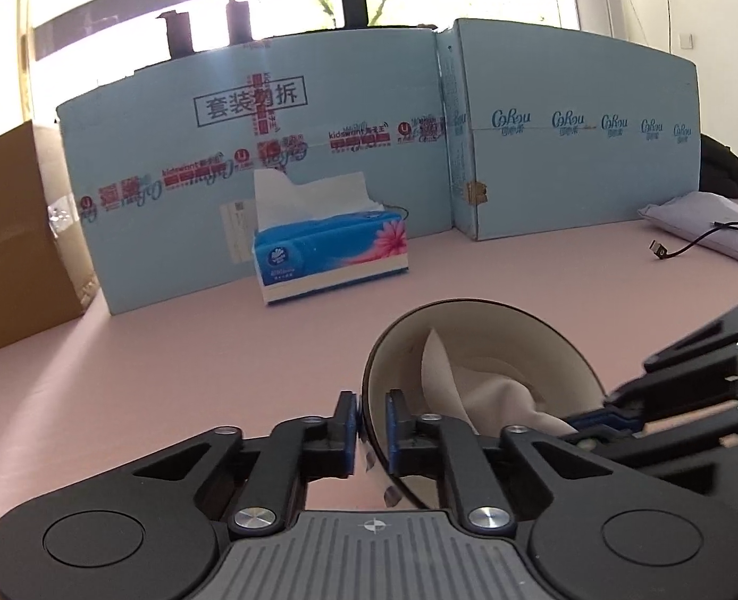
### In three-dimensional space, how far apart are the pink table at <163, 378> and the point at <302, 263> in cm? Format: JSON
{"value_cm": 17.3}

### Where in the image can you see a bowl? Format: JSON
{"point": [535, 346]}

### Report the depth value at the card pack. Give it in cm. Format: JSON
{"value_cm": null}

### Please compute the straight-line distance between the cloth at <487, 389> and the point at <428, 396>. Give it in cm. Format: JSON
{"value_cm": 2.9}

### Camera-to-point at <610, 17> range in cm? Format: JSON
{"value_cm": 136.0}

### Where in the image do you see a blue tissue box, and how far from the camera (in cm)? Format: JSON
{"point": [330, 256], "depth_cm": 39.4}

